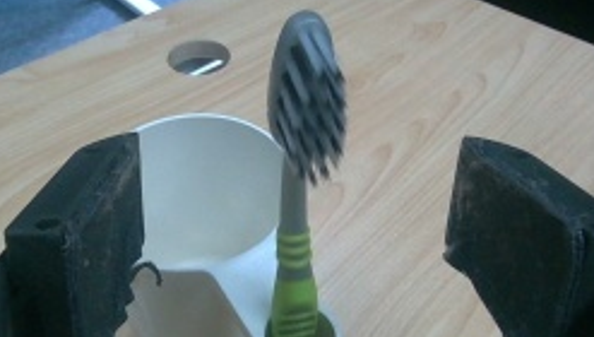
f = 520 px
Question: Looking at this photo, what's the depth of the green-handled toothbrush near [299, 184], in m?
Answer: 0.121 m

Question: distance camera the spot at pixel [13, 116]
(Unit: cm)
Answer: 34.6 cm

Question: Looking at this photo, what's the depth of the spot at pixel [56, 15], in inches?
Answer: 60.0 in

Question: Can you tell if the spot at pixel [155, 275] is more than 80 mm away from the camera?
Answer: yep

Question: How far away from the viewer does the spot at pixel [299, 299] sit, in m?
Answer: 0.134 m

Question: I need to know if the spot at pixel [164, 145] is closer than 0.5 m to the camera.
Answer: yep

